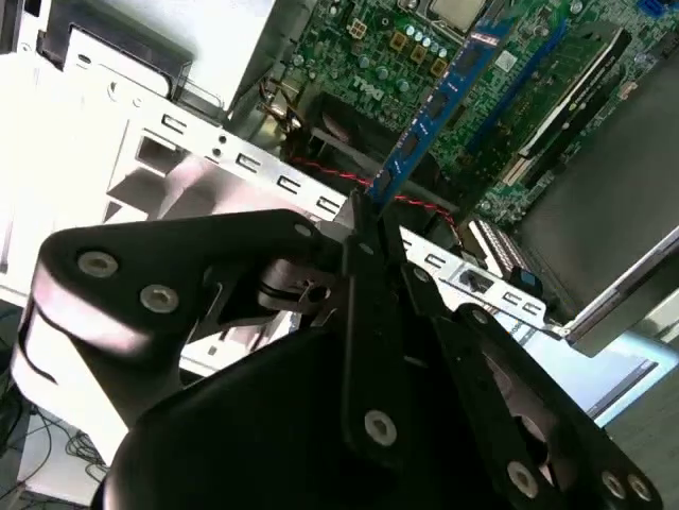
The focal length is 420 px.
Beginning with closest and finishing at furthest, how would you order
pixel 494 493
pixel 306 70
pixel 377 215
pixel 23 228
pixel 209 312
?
pixel 494 493 < pixel 209 312 < pixel 377 215 < pixel 306 70 < pixel 23 228

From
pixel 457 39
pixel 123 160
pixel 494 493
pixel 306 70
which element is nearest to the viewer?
pixel 494 493

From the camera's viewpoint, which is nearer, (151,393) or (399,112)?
(151,393)

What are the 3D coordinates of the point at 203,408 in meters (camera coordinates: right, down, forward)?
(-0.020, 0.023, 0.061)

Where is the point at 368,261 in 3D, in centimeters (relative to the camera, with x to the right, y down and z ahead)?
(0.8, 0.3, 11.4)

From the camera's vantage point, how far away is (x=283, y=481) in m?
0.057

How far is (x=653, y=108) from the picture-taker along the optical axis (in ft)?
1.027

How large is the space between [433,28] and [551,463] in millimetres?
309

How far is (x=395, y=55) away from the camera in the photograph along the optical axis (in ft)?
1.078

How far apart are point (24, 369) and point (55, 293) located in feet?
0.092

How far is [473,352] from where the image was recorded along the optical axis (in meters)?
0.093

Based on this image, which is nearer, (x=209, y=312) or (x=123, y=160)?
(x=209, y=312)

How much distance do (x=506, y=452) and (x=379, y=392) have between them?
2.4cm

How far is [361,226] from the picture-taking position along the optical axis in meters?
0.138

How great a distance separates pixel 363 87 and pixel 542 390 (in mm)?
293

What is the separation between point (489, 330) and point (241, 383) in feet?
0.239

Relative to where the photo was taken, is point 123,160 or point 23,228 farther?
point 23,228

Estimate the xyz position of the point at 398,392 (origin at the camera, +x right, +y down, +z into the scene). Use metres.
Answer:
(0.011, 0.025, 0.074)

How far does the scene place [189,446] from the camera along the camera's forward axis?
0.183 feet

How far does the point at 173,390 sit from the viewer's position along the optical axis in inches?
2.90

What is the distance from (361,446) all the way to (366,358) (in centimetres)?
1.9

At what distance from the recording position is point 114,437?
0.227 ft

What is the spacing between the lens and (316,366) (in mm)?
78
